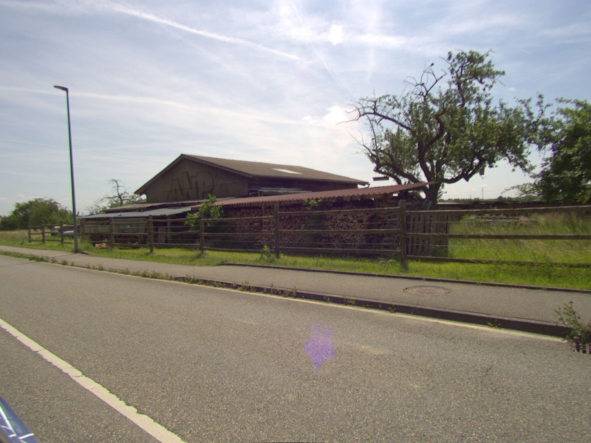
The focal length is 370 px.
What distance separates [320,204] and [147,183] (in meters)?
25.1

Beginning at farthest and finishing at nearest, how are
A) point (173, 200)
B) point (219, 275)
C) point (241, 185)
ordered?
point (173, 200)
point (241, 185)
point (219, 275)

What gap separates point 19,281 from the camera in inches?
409

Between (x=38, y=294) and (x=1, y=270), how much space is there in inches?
283

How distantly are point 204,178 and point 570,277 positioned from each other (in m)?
25.6

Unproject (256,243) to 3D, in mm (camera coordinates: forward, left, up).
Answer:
(16968, 1806, -978)

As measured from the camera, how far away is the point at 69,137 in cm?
1841

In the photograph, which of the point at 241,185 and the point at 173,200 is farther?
the point at 173,200

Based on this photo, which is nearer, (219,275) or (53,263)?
(219,275)

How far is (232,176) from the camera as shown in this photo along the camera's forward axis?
2632 centimetres

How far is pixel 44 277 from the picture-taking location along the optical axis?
1116 centimetres

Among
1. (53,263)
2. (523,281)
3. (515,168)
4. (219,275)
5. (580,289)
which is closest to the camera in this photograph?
(580,289)

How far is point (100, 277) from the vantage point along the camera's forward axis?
34.8 feet

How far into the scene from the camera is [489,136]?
566 inches

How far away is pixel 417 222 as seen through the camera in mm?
12261

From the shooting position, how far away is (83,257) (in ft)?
56.3

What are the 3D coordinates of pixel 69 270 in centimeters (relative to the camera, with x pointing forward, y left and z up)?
(1295, 803, -168)

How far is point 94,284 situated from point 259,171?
1918 cm

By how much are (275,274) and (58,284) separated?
5.89m

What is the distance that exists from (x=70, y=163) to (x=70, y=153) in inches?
19.5

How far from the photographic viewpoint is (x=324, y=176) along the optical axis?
107 ft

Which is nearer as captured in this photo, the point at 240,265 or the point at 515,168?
the point at 240,265

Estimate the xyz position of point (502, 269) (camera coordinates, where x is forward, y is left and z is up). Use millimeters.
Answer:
(7250, -4031, -911)
